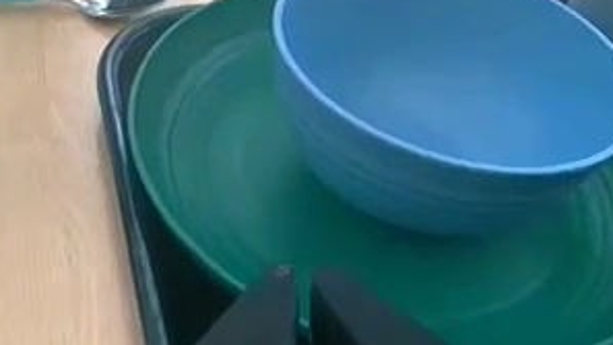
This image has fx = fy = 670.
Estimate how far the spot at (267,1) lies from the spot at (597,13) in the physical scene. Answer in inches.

7.0 inches.

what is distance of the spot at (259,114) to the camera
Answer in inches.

13.5 inches.

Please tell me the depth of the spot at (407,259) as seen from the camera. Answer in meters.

0.297 meters.

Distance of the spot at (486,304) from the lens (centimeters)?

28.9 centimeters.

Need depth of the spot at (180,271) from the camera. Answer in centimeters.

26.8 centimeters.

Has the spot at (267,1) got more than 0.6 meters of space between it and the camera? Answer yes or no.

No.

